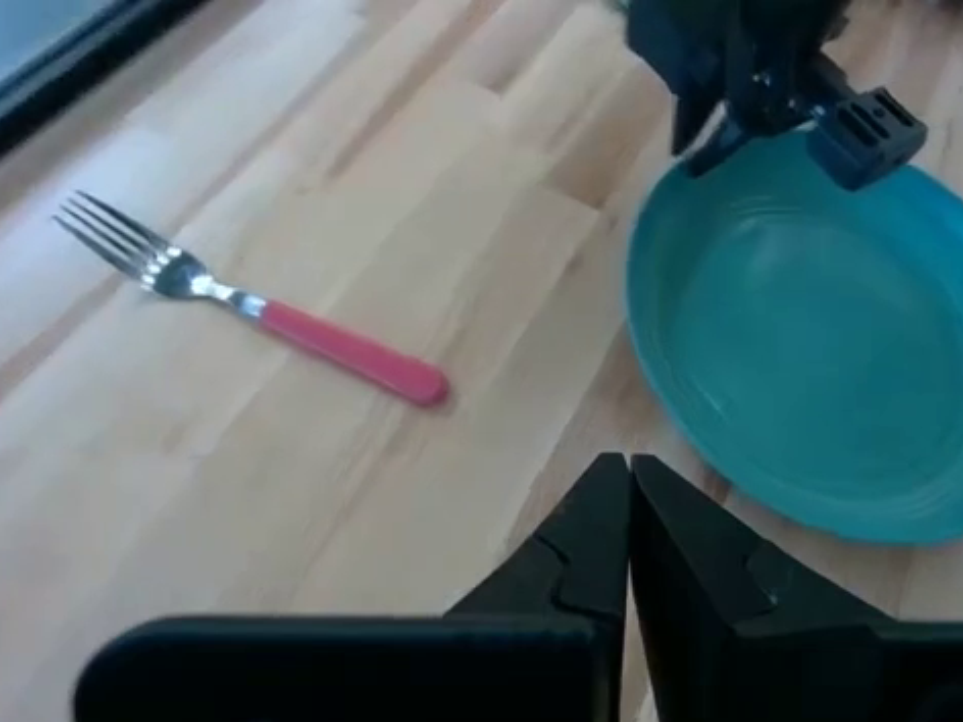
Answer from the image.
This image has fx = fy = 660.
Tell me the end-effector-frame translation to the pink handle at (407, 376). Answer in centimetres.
9.3 cm left, 5.5 cm down, 20.3 cm forward.
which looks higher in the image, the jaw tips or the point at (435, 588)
The jaw tips.
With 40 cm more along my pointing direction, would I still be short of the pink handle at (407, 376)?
No.
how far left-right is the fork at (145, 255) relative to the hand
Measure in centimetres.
22.4 cm left.
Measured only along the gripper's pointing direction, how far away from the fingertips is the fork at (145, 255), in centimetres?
22.6 cm.
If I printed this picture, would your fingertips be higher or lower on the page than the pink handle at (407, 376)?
Lower.
